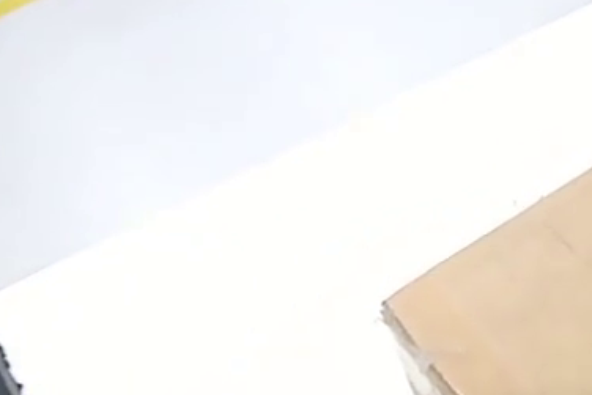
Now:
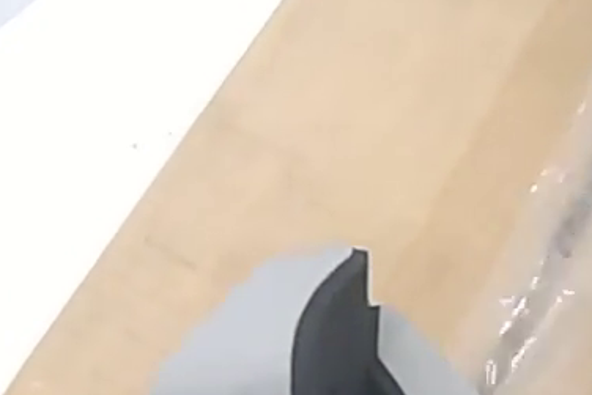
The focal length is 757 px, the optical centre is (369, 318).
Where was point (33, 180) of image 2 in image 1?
[425, 209]
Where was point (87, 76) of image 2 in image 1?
[484, 138]
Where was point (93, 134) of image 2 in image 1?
[482, 184]
